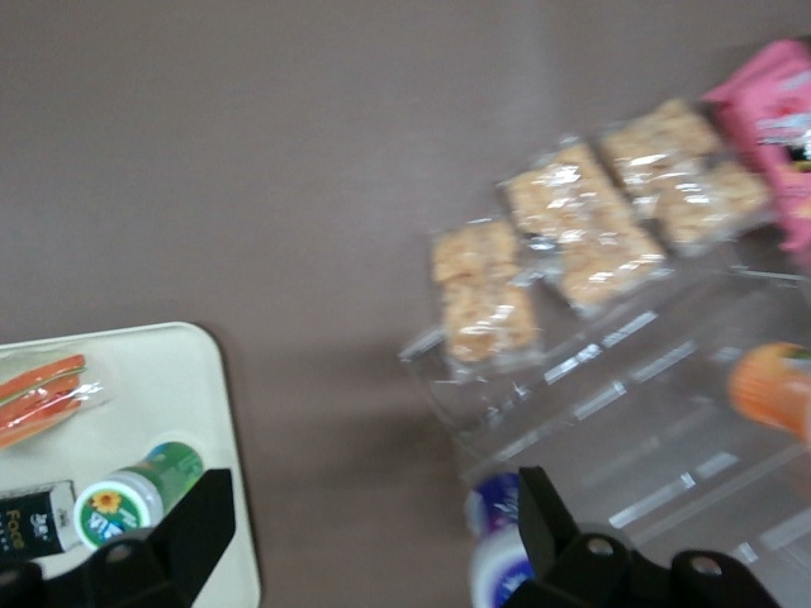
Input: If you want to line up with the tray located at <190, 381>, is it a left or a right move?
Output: Hmm, left.
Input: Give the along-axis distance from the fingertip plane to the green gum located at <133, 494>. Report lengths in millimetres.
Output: Roughly 163 mm.
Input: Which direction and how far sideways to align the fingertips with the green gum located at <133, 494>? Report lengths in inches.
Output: Just about 7.1 in to the left.
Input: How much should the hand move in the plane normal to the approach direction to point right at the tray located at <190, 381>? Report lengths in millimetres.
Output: It's 175 mm to the left and 43 mm down.
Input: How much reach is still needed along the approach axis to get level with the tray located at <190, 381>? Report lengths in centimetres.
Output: 24.6 cm.
